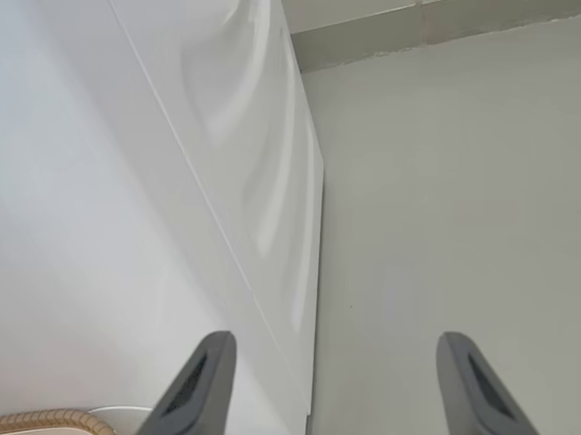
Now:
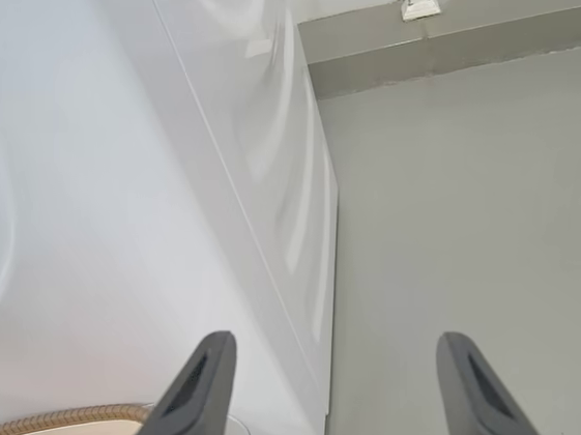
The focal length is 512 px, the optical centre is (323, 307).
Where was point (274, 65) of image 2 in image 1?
[244, 16]
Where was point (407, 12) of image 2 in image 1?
out of view
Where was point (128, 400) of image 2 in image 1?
[73, 405]
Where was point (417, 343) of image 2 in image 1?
[413, 338]
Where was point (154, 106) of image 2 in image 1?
[55, 27]
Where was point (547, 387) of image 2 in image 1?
[554, 384]
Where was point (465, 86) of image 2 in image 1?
[461, 57]
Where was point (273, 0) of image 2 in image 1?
out of view
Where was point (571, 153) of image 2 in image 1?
[576, 126]
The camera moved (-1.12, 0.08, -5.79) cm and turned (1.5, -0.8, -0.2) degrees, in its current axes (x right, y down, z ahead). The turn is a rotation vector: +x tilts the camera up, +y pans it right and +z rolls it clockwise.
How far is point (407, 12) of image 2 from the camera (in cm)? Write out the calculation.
Match in image 1: out of view, so can't triangulate
Estimated depth: about 102.6 cm
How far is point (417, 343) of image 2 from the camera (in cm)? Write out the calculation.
Match in image 1: (413, 338)
Lens distortion: small
Corrected for the turn = (413, 338) rotated by (-1.5, 0.8, 0.2) degrees = (420, 352)
Parallax in y = 352 - 343 = 9 px, too small to triangulate
Estimated depth: about 56.1 cm
